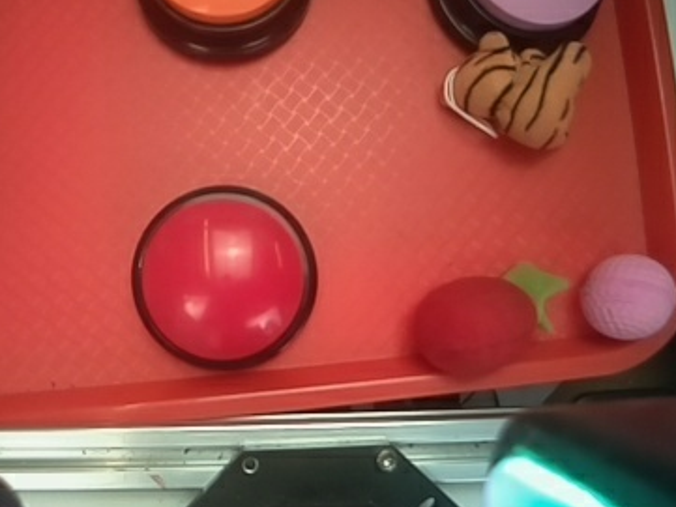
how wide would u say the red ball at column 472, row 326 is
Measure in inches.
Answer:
I'd estimate 2.2 inches.
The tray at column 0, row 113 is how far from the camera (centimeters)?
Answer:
I'd estimate 31.0 centimeters.
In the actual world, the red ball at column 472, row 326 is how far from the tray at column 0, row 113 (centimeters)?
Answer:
Straight line: 25.3 centimeters.
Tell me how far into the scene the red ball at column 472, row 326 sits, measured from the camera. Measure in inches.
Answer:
10.7 inches.
